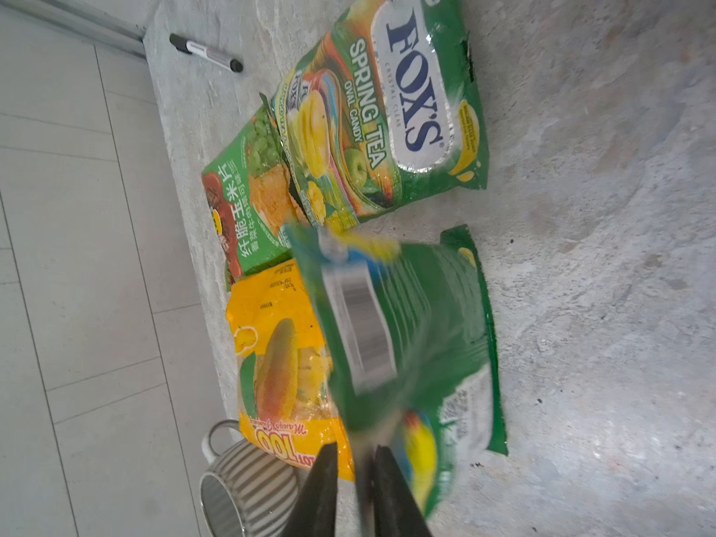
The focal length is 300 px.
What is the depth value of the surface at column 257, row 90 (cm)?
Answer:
30.2 cm
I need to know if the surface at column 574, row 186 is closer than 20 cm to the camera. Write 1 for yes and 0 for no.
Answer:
1
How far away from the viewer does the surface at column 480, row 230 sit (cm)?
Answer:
19.0 cm
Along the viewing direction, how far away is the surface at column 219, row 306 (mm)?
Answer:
391 mm
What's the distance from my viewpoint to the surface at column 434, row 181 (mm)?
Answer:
176 mm
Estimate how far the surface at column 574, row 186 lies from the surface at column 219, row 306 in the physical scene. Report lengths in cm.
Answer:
38.5 cm
